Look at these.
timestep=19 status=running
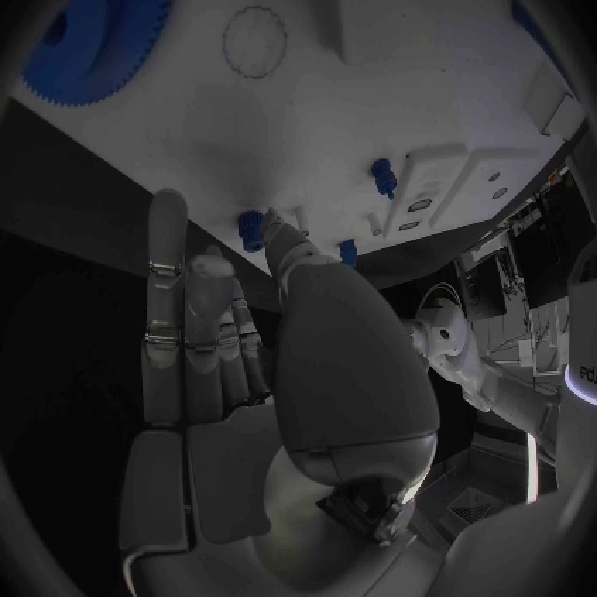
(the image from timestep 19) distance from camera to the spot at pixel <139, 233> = 5 in
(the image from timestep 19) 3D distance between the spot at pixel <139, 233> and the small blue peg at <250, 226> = 4 in
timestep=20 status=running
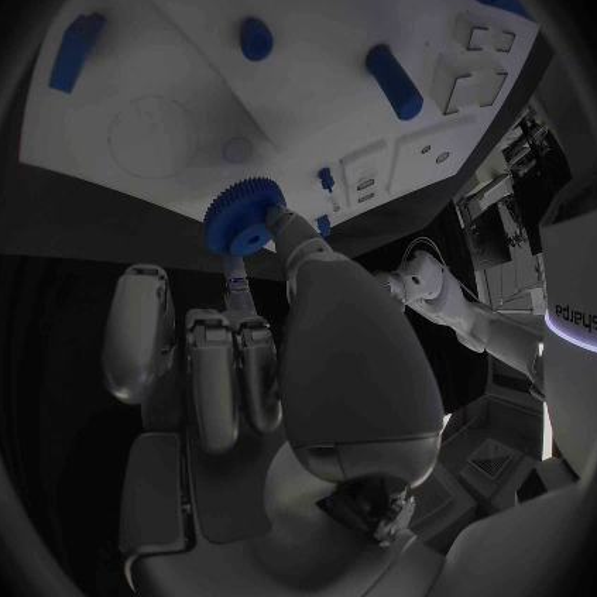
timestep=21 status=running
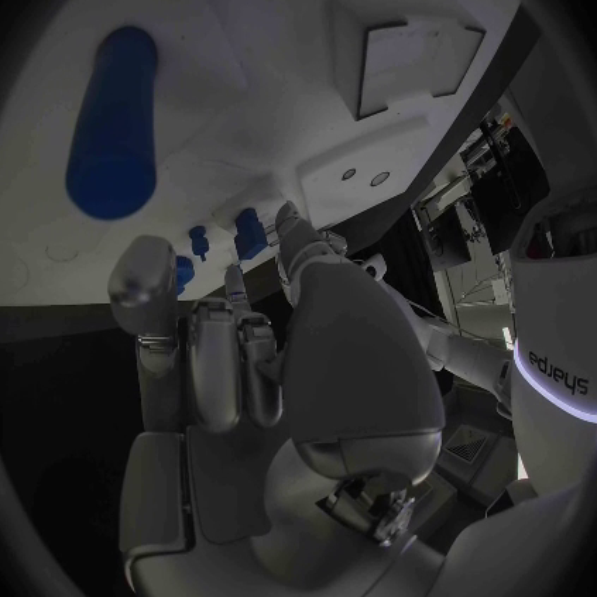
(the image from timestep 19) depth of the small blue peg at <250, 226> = 5 in
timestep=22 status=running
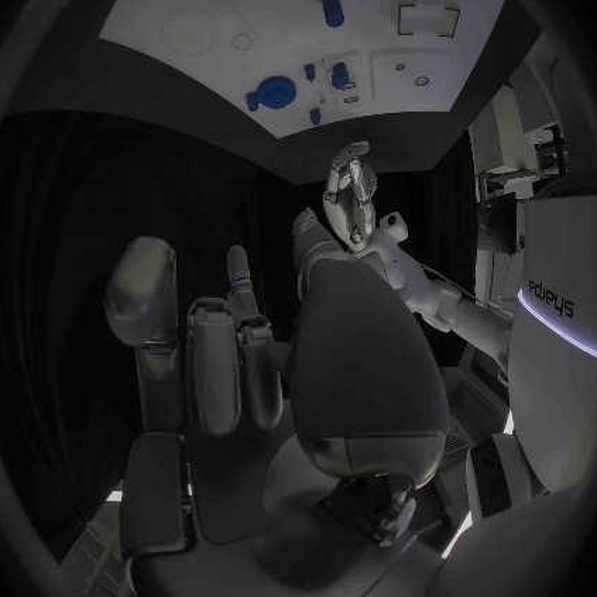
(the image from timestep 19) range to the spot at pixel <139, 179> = 3 in
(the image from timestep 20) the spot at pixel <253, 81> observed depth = 3 in
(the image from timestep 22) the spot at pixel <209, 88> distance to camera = 8 in
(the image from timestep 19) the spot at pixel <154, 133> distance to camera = 2 in
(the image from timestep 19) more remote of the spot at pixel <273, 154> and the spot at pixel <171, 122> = the spot at pixel <273, 154>
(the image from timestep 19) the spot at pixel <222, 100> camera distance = 2 in
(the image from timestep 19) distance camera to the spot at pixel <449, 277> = 45 in
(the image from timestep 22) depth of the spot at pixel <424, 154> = 18 in
